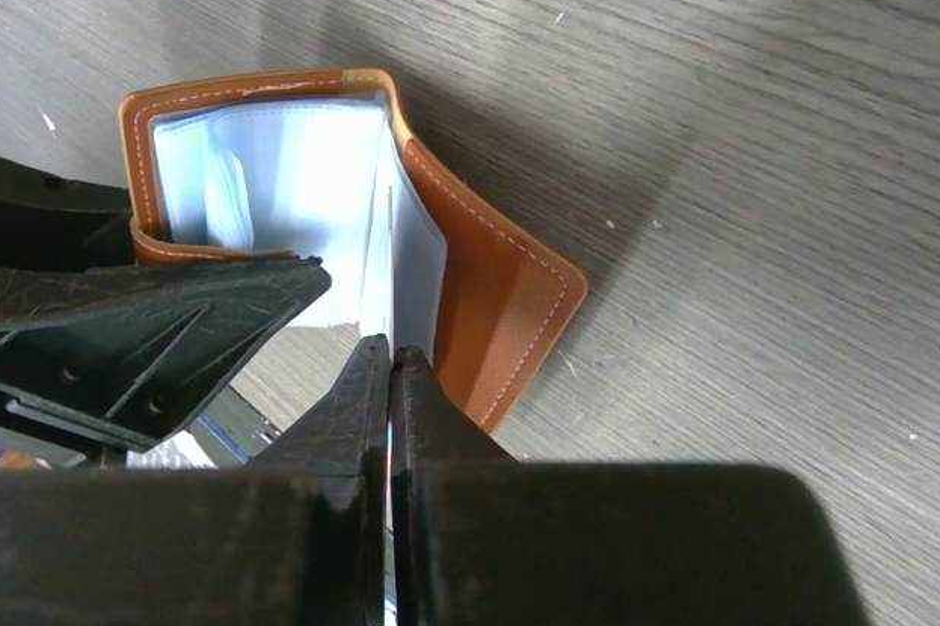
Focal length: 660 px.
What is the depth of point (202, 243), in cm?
19.4
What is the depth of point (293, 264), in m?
0.192
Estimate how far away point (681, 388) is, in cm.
17.3
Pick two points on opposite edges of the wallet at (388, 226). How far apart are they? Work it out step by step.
True span ≈ 12.1 cm
Opposite edges: (124, 99), (570, 315)
Apparent span = sqrt((570 - 124)^2 + (315 - 99)^2) = 496 px
